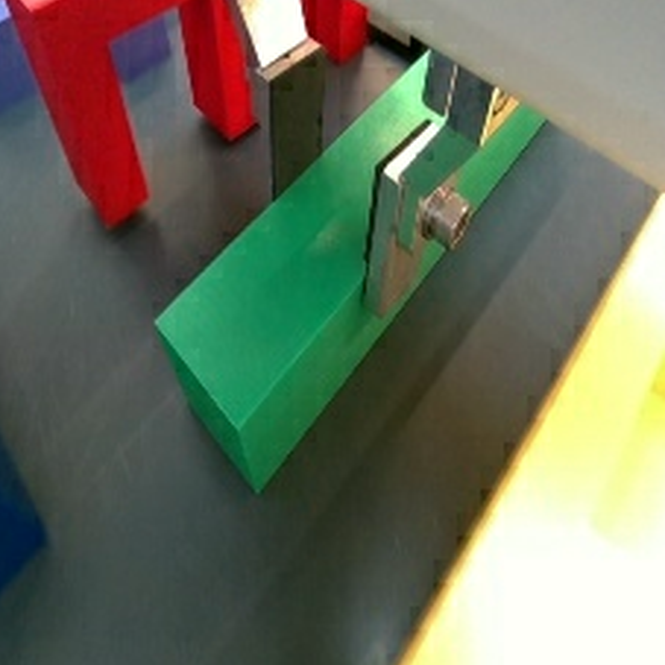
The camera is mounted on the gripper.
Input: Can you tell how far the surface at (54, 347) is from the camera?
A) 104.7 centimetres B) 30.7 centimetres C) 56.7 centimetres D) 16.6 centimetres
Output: D
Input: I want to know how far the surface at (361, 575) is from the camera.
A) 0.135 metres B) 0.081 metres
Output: A
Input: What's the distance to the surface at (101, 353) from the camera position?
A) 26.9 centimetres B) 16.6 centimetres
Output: B
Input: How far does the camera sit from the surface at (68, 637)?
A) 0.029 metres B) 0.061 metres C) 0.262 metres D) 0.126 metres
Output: D
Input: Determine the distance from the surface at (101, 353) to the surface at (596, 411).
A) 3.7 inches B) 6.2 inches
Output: B
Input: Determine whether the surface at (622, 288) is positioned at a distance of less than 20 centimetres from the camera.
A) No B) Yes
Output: B
